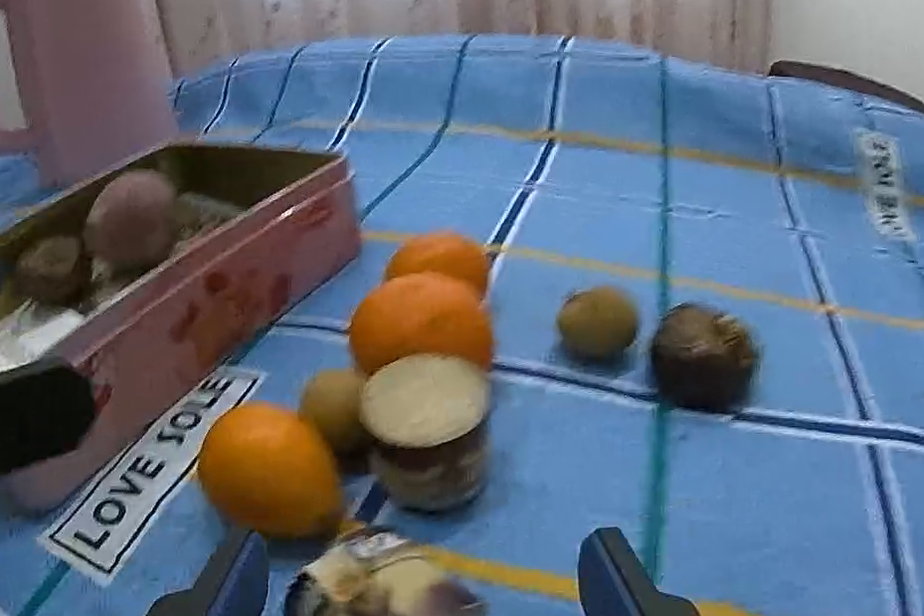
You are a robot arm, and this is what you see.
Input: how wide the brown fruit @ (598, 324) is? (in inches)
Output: Edge to edge, the brown fruit @ (598, 324) spans 1.1 inches.
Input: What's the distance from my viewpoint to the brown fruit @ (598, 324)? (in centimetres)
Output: The estimated depth of the brown fruit @ (598, 324) from the camera is 20.2 centimetres.
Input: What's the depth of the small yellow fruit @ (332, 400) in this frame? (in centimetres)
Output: The range from the camera to the small yellow fruit @ (332, 400) is 17.2 centimetres.
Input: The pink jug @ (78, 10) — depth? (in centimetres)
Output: The camera is separated from the pink jug @ (78, 10) by 37.1 centimetres.
